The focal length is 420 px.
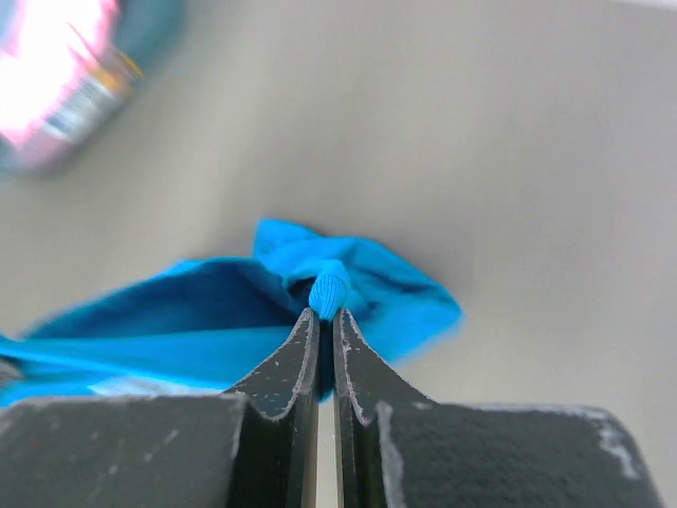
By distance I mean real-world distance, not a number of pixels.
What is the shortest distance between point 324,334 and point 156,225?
1.457 ft

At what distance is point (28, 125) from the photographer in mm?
490

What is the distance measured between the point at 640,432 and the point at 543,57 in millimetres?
371

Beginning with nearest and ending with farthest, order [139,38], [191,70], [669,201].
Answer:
[669,201] < [139,38] < [191,70]

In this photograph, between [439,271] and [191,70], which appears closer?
[439,271]

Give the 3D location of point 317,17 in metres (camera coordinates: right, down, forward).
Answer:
(-0.024, -0.278, 0.475)

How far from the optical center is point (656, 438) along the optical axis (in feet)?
1.214

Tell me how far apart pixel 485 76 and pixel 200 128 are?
1.078ft

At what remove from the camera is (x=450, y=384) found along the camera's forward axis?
412mm

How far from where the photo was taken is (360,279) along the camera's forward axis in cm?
41.4

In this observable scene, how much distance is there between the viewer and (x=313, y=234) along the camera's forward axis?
0.440m

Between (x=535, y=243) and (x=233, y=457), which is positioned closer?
(x=233, y=457)

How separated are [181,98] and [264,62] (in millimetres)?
114

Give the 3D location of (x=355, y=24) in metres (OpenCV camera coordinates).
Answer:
(0.020, -0.263, 0.465)

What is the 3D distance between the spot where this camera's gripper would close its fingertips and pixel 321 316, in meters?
0.018

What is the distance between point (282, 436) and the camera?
45 millimetres

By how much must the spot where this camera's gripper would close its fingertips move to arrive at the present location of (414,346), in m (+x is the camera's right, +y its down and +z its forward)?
(0.078, 0.067, 0.256)

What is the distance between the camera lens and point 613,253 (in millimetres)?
389

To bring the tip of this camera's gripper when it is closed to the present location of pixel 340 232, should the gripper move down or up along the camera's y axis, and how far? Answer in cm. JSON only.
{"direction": "up", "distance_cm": 4.7}

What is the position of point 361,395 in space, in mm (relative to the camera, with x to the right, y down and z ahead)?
(4, 25, 74)

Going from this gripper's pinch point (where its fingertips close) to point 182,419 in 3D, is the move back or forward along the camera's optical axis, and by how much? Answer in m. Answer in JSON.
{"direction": "back", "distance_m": 0.117}

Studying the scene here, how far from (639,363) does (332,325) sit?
15.15 inches

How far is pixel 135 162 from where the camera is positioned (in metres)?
0.515

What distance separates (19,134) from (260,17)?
1.057ft

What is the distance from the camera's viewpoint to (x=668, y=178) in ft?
1.261

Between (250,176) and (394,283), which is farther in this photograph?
(250,176)

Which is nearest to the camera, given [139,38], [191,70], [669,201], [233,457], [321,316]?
[233,457]
